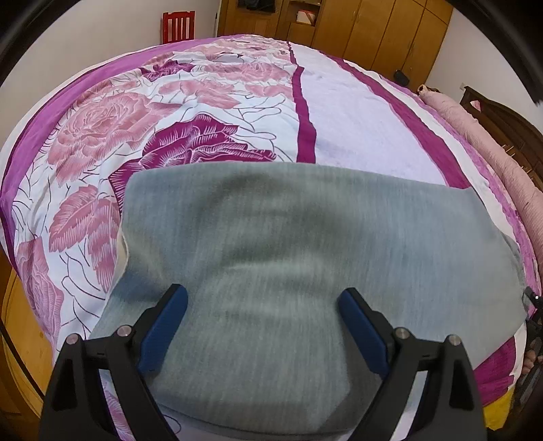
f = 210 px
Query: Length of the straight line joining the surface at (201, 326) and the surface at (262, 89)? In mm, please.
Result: Best guess: 247 mm.
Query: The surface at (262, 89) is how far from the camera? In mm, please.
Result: Roughly 207 mm from the viewpoint.
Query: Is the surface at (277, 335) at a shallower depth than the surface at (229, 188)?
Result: yes
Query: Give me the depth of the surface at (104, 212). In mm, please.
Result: It's about 105 mm away.
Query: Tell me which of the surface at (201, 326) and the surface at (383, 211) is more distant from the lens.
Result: The surface at (383, 211), I'd say.
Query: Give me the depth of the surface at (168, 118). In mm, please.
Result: 150 mm from the camera.
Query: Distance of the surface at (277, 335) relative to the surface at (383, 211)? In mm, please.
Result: The distance is about 108 mm.
